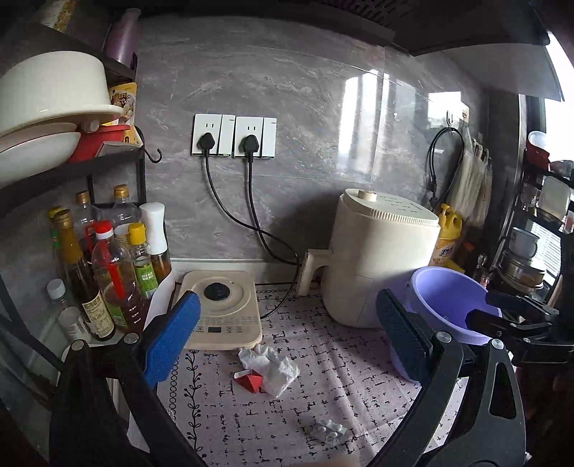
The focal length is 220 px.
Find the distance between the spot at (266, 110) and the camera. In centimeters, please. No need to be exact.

42 cm

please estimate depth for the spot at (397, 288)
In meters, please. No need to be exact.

0.37 m

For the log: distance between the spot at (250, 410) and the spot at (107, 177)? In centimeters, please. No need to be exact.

54 cm

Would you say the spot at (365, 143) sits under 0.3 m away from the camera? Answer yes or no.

no

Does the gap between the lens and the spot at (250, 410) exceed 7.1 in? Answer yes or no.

yes

